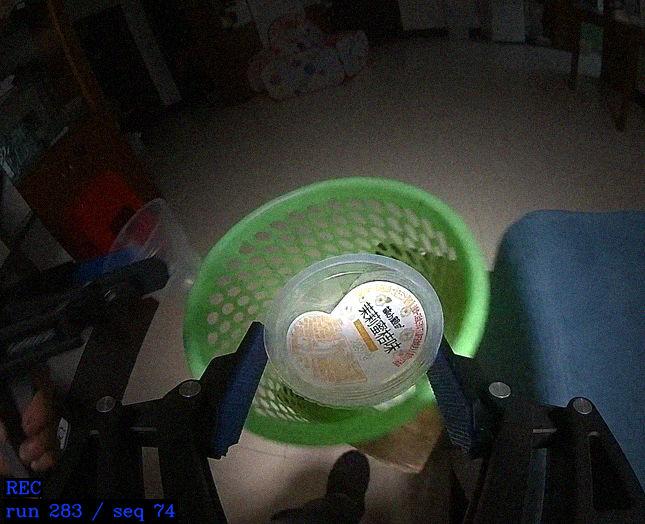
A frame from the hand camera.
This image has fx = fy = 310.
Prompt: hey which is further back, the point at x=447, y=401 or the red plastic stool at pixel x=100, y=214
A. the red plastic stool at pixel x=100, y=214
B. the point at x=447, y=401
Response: A. the red plastic stool at pixel x=100, y=214

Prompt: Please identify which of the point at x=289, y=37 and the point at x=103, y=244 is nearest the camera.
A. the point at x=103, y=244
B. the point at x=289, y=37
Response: A. the point at x=103, y=244

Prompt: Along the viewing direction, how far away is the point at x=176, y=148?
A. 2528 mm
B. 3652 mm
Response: A. 2528 mm

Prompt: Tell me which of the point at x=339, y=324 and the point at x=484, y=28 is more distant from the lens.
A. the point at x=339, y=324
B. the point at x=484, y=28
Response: B. the point at x=484, y=28

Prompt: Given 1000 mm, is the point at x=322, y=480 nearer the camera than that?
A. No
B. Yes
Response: B. Yes

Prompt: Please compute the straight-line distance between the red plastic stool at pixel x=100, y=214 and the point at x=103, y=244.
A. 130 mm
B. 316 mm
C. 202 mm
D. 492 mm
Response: A. 130 mm

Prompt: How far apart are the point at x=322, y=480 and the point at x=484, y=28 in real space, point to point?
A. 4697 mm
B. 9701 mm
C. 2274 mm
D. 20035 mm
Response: A. 4697 mm

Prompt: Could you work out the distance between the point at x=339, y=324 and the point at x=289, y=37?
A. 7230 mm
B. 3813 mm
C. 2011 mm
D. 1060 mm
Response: B. 3813 mm

